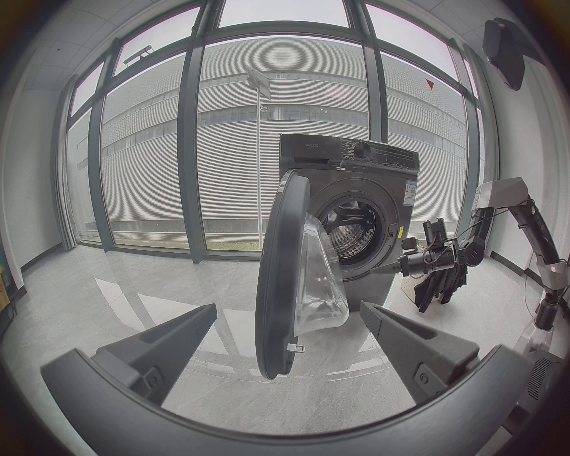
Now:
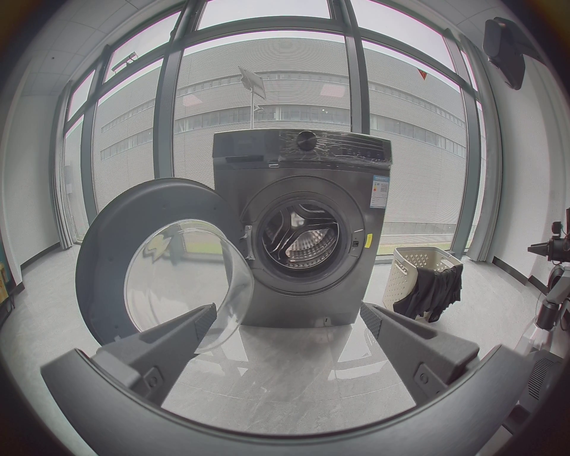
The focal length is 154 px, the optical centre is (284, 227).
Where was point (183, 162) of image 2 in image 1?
[207, 159]
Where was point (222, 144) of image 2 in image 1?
[290, 145]
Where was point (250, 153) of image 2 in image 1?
[317, 156]
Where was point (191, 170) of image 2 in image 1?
[217, 167]
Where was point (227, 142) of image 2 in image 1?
[295, 144]
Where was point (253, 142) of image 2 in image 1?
[318, 146]
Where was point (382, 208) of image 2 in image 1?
[411, 206]
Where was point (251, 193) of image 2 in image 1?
[315, 190]
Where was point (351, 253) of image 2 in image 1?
[386, 242]
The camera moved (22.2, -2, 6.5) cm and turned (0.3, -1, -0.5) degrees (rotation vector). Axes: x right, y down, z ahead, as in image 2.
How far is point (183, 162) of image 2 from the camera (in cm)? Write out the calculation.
In image 1: (207, 159)
Lens distortion: too large to triangulate
Depth by eye ≈ 104.8 cm
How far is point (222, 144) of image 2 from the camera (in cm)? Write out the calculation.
In image 1: (290, 145)
Lens distortion: too large to triangulate
Depth by eye ≈ 42.3 cm
